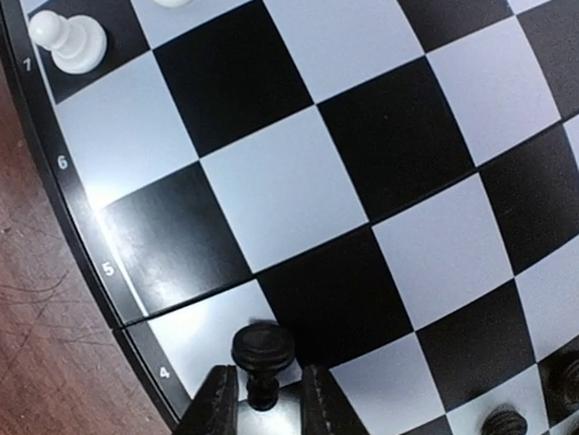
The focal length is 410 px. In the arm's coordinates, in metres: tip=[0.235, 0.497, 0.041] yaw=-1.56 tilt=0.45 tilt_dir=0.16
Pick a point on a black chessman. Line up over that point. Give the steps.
Black chessman: pixel (262, 345)
Where the gripper would land: (269, 386)
Gap right in the picture ≈ -0.001 m
Gap up in the picture ≈ 0.013 m
Picture right, in the arm's axes = (cos(yaw), sin(yaw)) = (cos(-1.56), sin(-1.56)) = (0.011, -1.000)
Picture up, in the arm's axes = (-sin(yaw), cos(yaw)) = (1.000, 0.011)
Move = gap right × picture right + gap up × picture up = -0.001 × (0.011, -1.000) + 0.013 × (1.000, 0.011) = (0.013, 0.001) m
Target = tip + move = (0.235, 0.497) + (0.013, 0.001) = (0.248, 0.498) m
Distance to move = √(0.013² + 0.001²) = 0.013 m
Lined up before the move (within 0.02 m)? 0.013 < 0.02, so yes
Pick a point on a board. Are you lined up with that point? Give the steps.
Board: pixel (373, 150)
Where the gripper would land: (269, 386)
Gap right in the picture ≈ 0.027 m
Gap up in the picture ≈ 0.059 m
Picture right, in the arm's axes = (cos(yaw), sin(yaw)) = (cos(-1.56), sin(-1.56)) = (0.011, -1.000)
Picture up, in the arm's axes = (-sin(yaw), cos(yaw)) = (1.000, 0.011)
Move = gap right × picture right + gap up × picture up = 0.027 × (0.011, -1.000) + 0.059 × (1.000, 0.011) = (0.059, -0.026) m
Target = tip + move = (0.235, 0.497) + (0.059, -0.026) = (0.294, 0.471) m
Distance to move = √(0.059² + (-0.026)²) = 0.064 m
Lined up (within 0.02 m)? 0.064 ≥ 0.02, so no
